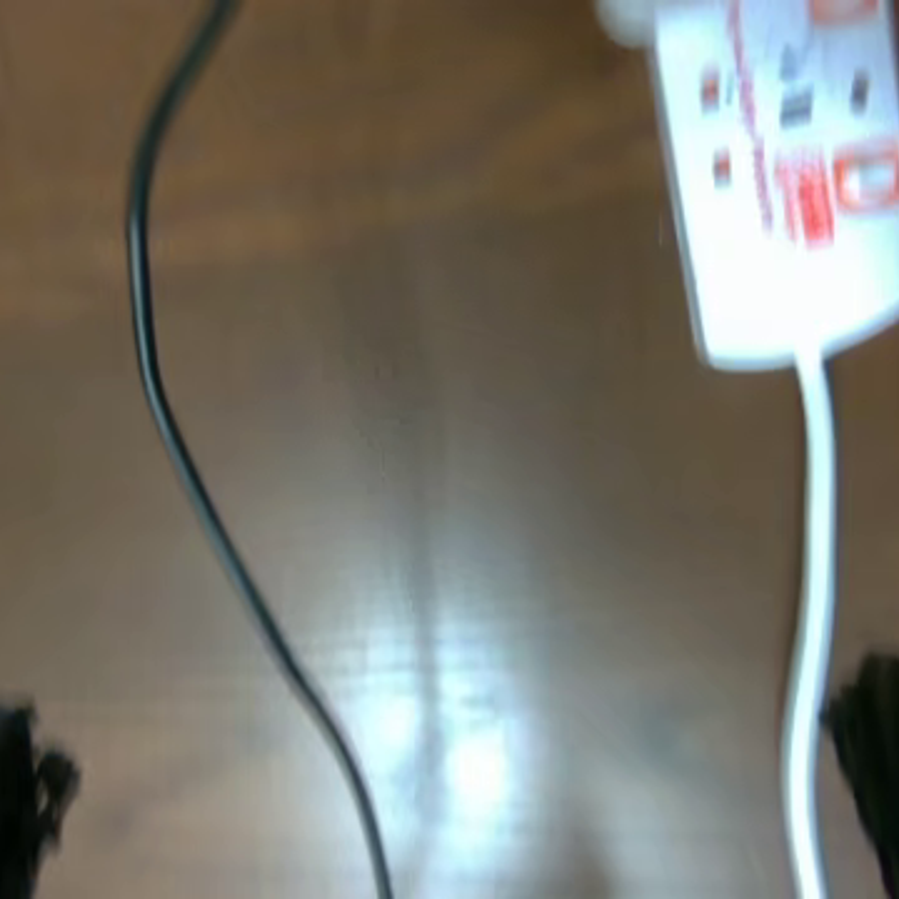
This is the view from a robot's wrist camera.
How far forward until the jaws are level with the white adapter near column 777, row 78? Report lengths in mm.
183 mm.
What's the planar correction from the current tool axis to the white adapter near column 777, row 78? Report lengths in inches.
Right by 4.1 in and up by 2.8 in.
